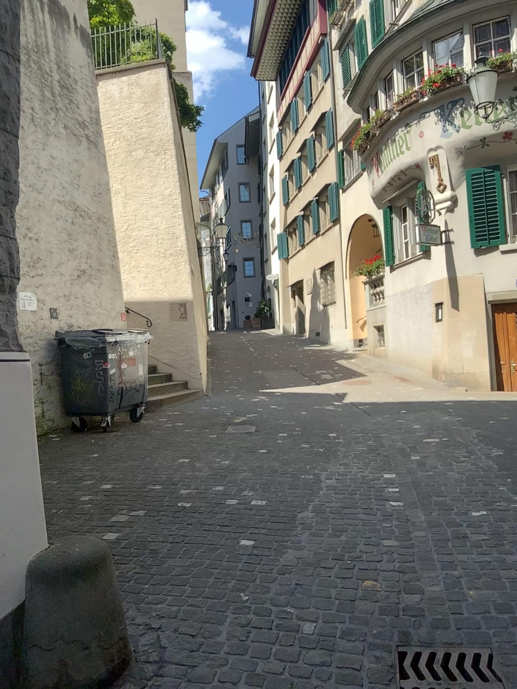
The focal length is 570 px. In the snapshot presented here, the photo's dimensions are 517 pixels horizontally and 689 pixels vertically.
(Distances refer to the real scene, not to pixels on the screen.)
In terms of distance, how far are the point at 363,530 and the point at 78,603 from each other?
1991mm

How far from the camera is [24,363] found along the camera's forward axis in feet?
7.04

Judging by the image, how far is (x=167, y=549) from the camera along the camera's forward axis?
3336 millimetres

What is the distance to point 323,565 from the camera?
3.07 m

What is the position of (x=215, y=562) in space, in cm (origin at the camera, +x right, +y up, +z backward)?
(-24, -120, -313)

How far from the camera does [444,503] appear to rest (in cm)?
400

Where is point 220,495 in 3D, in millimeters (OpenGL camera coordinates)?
(-296, -1168, -4387)

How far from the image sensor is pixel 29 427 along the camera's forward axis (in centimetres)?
218

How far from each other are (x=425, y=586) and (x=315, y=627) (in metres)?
0.66

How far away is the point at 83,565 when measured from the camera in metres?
2.11

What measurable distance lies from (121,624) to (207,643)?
15.3 inches

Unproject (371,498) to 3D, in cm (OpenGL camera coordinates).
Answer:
(82, -114, -421)

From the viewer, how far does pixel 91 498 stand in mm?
4344

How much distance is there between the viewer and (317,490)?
4477 mm

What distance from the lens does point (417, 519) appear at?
3707 millimetres
